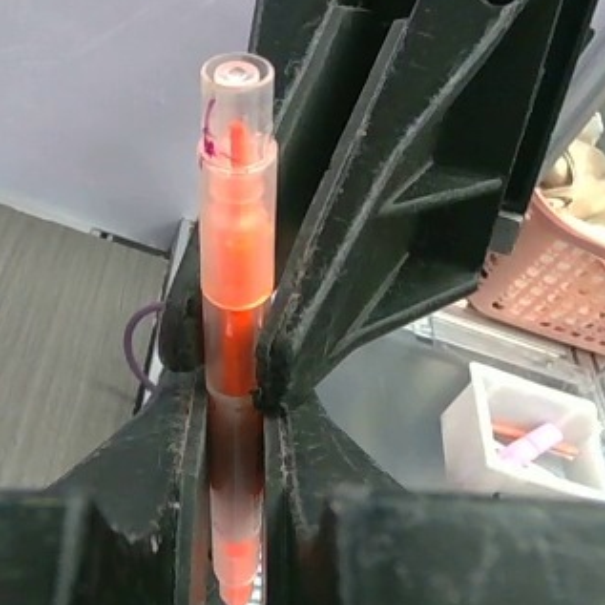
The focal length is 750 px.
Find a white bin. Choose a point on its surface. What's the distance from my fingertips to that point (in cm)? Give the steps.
Where the fingertips would meet: pixel (230, 368), depth ~ 14.9 cm
White bin: pixel (497, 396), depth ~ 72.8 cm
Forward = object depth - fingertip depth = 72.8 - 14.9 = 57.9 cm
Right of the fingertips ~ 25.2 cm
Down from the fingertips ~ 9.3 cm
Distance = sqrt(forward**2 + right**2 + down**2) = sqrt(57.9**2 + 25.2**2 + 9.3**2) = 63.8 cm
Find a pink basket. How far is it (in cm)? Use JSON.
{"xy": [569, 289], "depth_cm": 85.4}
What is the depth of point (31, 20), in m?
0.693
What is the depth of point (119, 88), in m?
0.736
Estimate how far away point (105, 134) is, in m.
0.771
